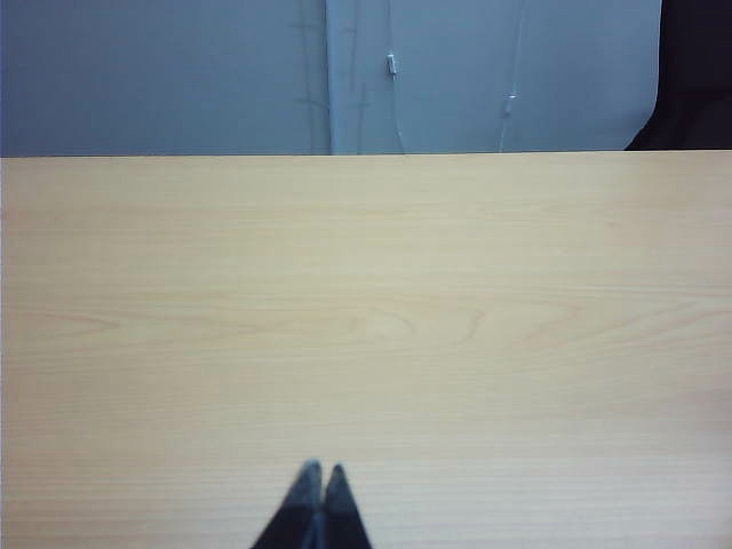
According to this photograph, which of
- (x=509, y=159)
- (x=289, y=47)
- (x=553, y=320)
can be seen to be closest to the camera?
(x=553, y=320)

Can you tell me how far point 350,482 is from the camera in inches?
10.83

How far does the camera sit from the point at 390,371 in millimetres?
348

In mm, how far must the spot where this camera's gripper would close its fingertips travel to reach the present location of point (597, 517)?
215

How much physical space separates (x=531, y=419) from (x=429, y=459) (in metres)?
0.069

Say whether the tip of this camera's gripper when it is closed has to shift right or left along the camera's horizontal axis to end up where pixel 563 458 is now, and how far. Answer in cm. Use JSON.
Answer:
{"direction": "right", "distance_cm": 11.2}

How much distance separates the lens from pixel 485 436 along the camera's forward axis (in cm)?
30.0

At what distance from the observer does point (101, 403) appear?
1.071 feet

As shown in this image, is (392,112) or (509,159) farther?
(392,112)

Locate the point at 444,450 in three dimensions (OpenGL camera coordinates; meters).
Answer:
(0.038, -0.098, -0.292)

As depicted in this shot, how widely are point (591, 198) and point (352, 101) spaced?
1608 millimetres

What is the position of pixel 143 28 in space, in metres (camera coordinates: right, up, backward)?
(-0.828, 0.884, -1.860)

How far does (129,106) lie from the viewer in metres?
2.000

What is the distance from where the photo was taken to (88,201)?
1.963 ft

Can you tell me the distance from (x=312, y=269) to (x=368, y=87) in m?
1.724

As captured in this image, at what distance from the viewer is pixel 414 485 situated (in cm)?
27.3

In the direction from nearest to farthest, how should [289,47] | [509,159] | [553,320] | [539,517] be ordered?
[539,517]
[553,320]
[509,159]
[289,47]

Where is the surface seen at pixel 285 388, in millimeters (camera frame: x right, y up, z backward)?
(-58, -73, -335)

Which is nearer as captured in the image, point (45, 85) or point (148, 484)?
point (148, 484)

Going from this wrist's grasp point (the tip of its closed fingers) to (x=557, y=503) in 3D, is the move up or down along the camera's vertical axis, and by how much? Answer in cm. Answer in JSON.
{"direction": "down", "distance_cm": 7.7}

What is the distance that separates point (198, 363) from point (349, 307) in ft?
0.395

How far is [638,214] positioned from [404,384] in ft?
1.215

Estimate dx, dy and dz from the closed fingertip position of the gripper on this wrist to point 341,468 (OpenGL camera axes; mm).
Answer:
(-9, -67, -188)

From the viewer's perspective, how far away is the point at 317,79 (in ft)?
6.564

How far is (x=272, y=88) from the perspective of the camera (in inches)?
78.99

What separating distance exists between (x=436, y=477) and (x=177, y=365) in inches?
7.52
